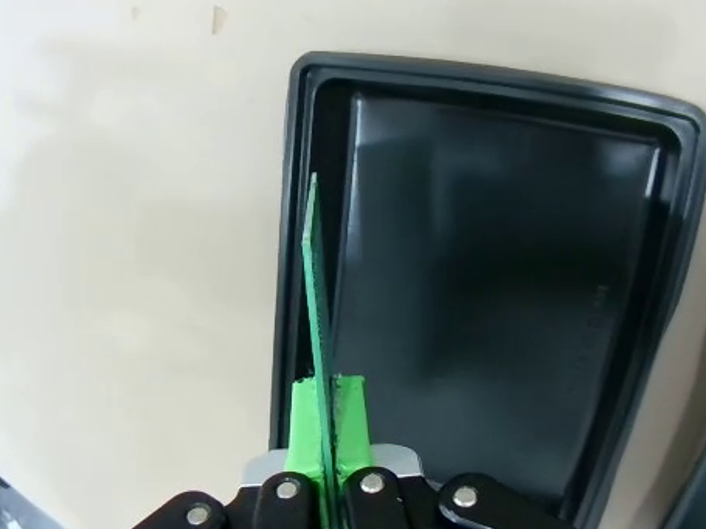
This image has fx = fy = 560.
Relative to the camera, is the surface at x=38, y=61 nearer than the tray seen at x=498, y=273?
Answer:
no
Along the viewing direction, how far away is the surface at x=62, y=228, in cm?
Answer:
About 30.8 cm from the camera.
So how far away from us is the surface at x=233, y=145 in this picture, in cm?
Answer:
That's 24.1 cm.
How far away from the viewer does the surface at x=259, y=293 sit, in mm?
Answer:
I'd estimate 254 mm.
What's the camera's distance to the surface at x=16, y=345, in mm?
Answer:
Roughly 366 mm.
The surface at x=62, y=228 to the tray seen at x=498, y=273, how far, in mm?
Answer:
Just about 253 mm.
